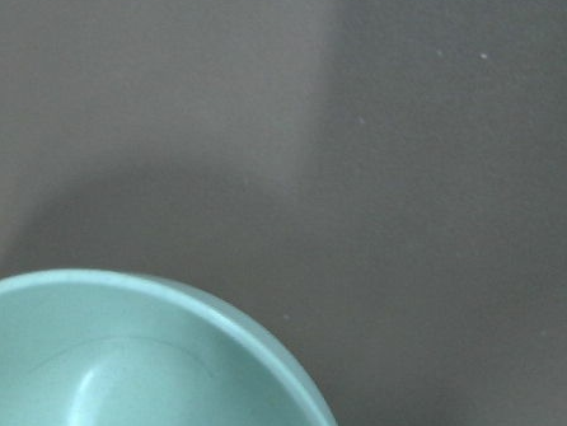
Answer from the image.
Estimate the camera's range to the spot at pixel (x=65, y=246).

approximately 0.199 m

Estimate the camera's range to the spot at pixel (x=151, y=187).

approximately 0.192 m

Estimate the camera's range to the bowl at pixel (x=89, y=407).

approximately 0.197 m

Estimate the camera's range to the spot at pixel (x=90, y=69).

approximately 0.192 m

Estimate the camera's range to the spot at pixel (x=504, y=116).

approximately 0.174 m

